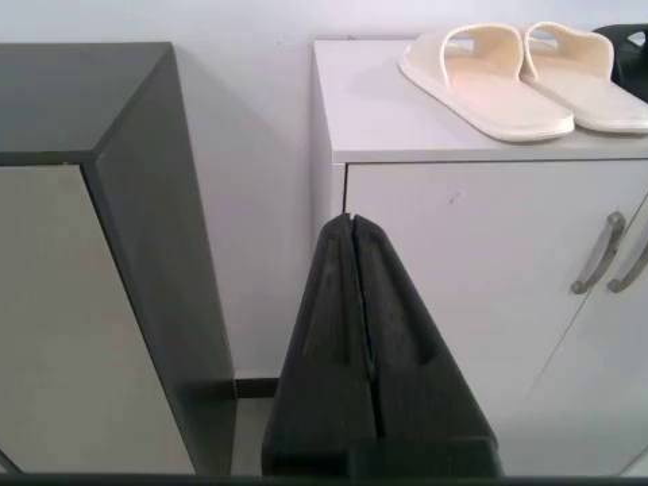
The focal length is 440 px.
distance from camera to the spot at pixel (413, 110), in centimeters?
Approximately 31.3 centimeters.
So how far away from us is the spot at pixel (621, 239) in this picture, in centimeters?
Approximately 32.9 centimeters.
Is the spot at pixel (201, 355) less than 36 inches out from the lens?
yes
